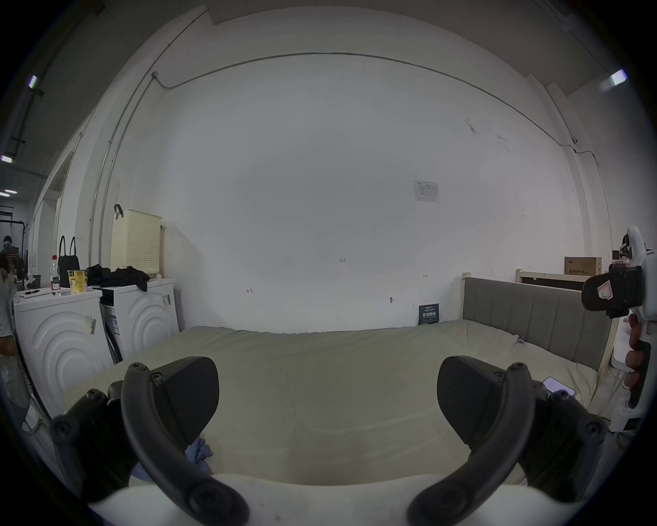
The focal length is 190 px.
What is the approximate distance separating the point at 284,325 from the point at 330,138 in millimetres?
1397

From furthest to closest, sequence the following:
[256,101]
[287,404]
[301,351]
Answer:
[256,101] > [301,351] > [287,404]

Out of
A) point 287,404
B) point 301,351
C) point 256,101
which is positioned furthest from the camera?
point 256,101

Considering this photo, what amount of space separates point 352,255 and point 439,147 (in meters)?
1.233

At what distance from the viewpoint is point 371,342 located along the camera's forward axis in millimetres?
998

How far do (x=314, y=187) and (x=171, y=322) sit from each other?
4.619 ft

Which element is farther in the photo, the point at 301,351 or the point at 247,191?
the point at 247,191

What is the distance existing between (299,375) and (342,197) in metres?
1.093

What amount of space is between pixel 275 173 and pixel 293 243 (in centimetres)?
53.0

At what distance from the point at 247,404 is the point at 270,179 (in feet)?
4.295

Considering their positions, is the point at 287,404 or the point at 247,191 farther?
the point at 247,191

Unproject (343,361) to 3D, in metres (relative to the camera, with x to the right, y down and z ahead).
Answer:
(0.067, 0.436, 0.799)

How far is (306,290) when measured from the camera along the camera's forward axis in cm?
127.3

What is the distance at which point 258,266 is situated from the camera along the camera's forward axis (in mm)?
1263

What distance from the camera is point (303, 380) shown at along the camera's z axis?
64.8cm

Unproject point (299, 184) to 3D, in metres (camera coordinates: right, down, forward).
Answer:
(-0.204, -0.552, 1.264)

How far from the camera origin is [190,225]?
1244 millimetres

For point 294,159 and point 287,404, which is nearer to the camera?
point 287,404

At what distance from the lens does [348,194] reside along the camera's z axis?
1275 mm

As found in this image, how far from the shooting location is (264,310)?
49.80 inches

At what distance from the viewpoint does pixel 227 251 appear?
1.256 meters

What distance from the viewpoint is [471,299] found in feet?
3.658

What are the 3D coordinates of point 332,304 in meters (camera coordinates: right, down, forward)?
(0.027, 0.269, 1.278)
